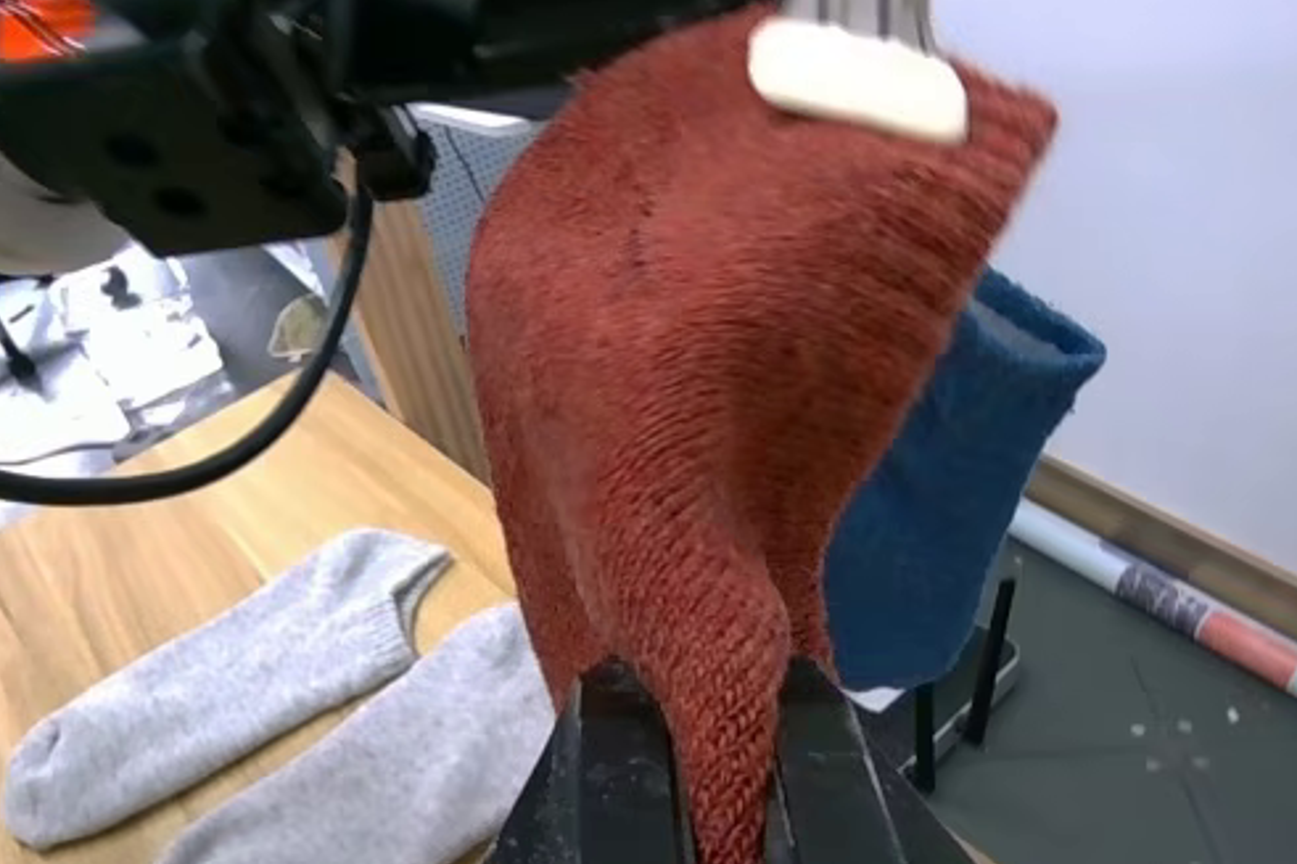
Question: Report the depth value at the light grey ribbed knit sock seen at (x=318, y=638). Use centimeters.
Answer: 42.4

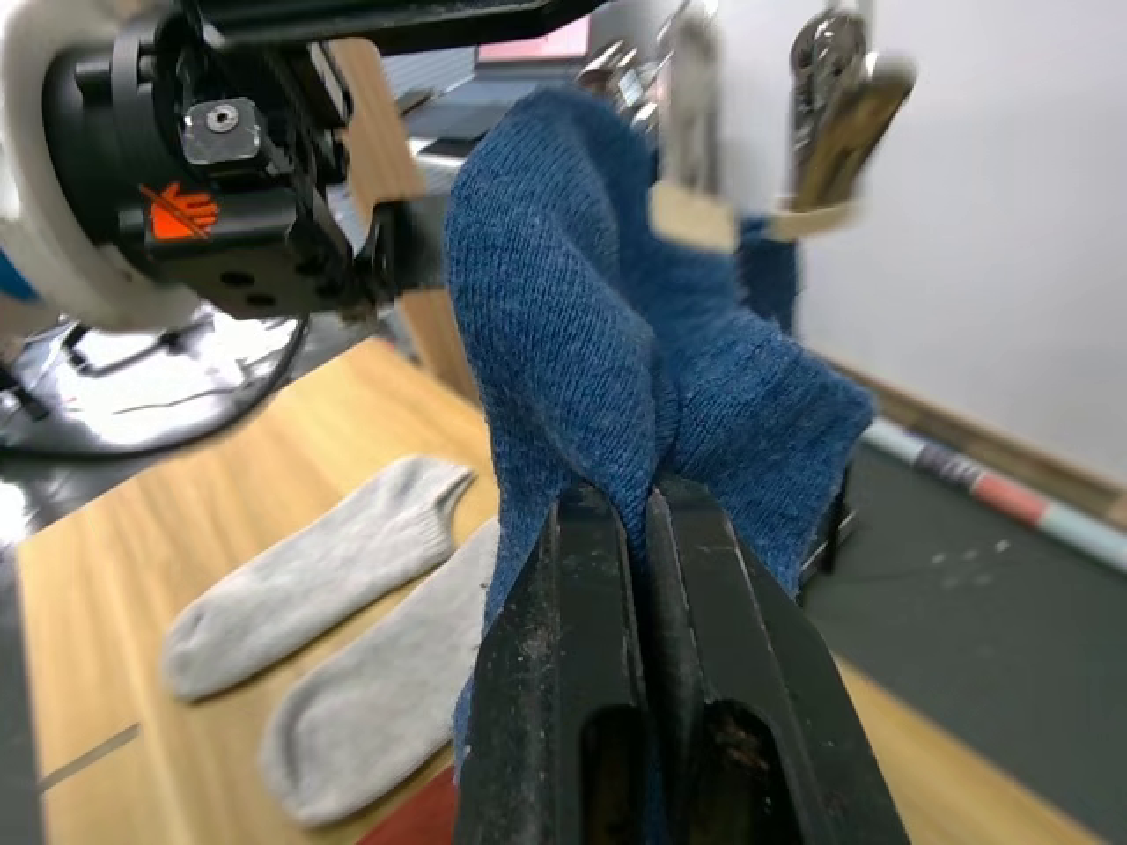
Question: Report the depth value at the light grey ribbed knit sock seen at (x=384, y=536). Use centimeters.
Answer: 40.0

